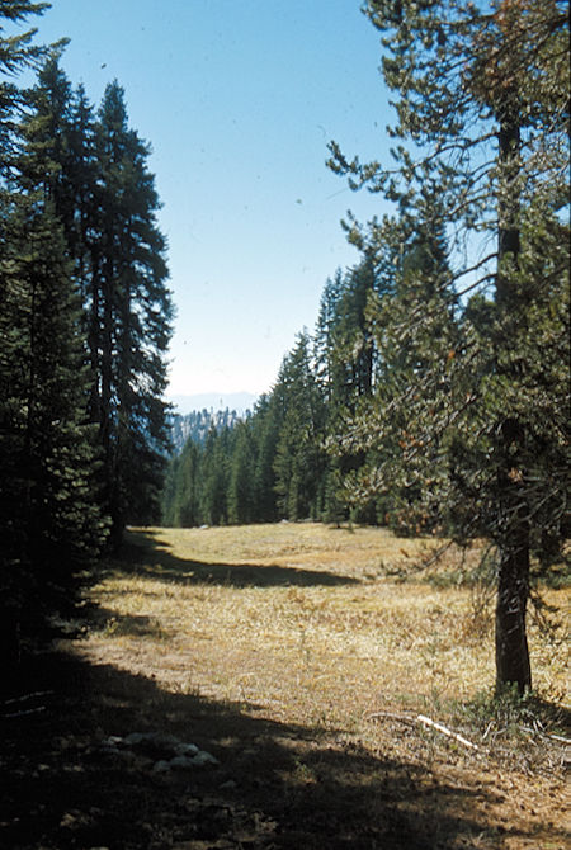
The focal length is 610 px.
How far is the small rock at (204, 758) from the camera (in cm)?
635.9
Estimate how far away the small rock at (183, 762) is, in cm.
616.8
